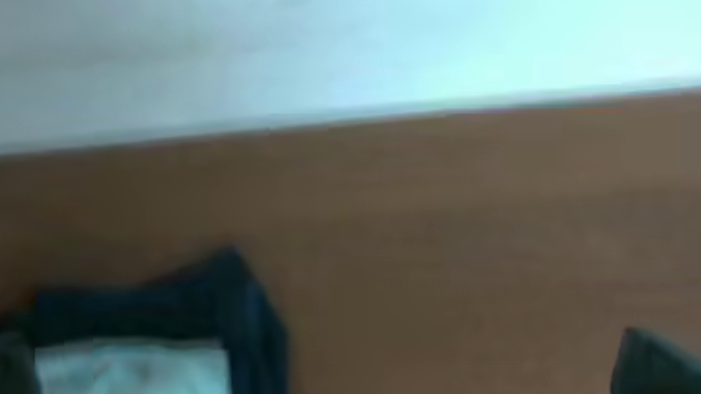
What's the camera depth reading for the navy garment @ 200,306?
506 mm.
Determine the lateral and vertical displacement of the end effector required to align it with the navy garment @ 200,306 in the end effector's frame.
111 mm to the left, then 270 mm down.
